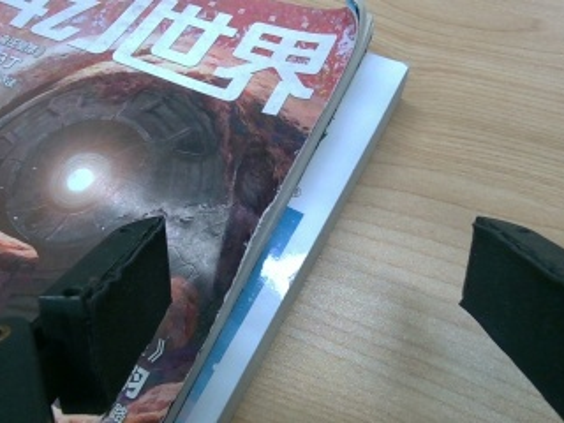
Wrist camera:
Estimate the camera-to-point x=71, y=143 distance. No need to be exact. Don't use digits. Thirteen centimetres.
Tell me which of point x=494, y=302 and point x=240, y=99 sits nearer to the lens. Point x=494, y=302.
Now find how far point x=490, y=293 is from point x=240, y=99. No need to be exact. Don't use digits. Ten centimetres.
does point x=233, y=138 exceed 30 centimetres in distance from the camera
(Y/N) N.
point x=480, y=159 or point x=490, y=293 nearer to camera Point x=490, y=293.
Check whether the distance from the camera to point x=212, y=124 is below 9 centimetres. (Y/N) N.
